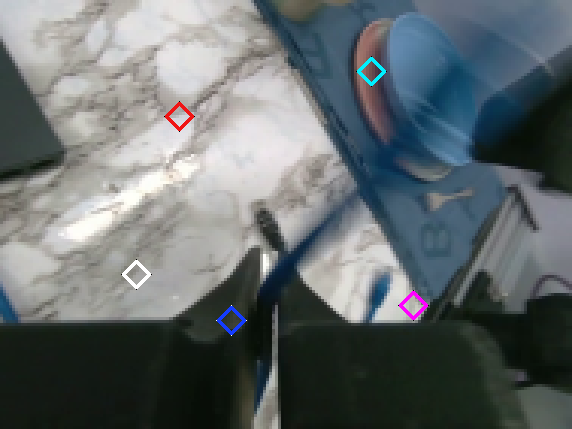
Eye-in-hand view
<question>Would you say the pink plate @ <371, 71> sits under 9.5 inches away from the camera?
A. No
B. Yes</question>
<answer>A.</answer>
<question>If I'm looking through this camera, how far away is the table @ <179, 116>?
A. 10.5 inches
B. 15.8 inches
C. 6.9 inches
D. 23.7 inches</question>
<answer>A.</answer>
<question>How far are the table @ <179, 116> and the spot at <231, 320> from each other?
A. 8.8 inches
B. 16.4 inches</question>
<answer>A.</answer>
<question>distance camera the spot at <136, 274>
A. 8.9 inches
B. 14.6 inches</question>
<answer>A.</answer>
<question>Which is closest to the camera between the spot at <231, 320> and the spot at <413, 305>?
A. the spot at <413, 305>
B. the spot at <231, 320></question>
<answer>B.</answer>
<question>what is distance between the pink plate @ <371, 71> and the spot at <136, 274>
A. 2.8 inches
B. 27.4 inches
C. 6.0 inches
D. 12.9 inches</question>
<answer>D.</answer>
